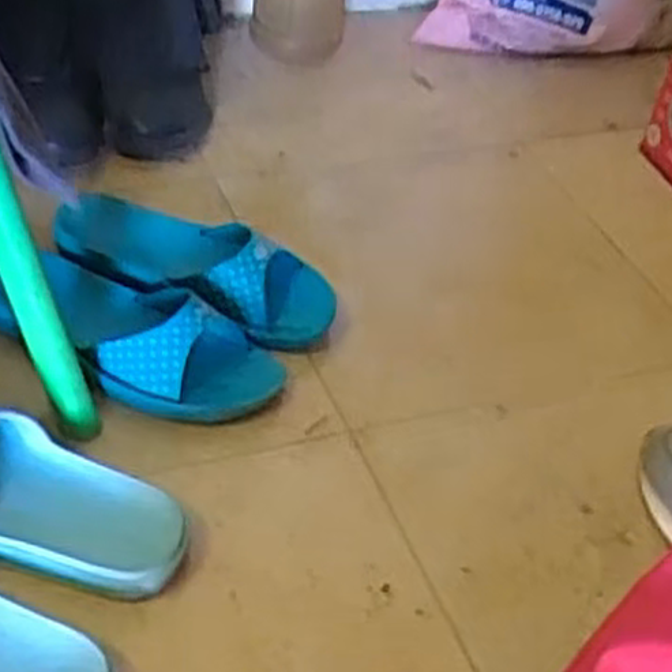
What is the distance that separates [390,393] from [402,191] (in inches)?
9.72

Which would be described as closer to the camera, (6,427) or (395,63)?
(6,427)

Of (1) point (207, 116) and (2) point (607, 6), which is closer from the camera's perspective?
(1) point (207, 116)

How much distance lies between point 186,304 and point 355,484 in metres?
0.167

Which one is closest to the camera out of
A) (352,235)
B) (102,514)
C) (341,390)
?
(102,514)

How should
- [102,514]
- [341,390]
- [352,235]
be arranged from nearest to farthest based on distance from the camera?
[102,514]
[341,390]
[352,235]

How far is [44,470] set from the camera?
0.619 m

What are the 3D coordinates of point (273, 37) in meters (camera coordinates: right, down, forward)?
(-0.061, -0.292, 1.059)

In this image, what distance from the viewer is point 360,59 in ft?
3.481

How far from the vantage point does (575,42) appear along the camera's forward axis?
1.152 meters

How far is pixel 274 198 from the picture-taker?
35.63 inches

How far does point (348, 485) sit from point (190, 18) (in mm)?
479

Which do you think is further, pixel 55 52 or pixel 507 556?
pixel 55 52

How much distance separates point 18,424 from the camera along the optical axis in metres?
0.623

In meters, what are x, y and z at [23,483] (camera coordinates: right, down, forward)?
(-0.175, 0.083, 0.608)

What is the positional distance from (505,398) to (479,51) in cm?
49.4

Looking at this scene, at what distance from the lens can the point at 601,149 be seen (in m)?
1.037

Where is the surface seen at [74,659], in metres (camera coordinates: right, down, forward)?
(-0.132, 0.163, 0.547)

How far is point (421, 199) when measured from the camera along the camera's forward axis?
93.5cm

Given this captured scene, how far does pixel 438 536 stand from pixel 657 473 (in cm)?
14.0

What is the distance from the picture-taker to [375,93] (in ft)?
3.356

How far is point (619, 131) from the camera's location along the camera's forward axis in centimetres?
105.6

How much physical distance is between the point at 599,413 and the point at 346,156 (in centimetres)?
32.6
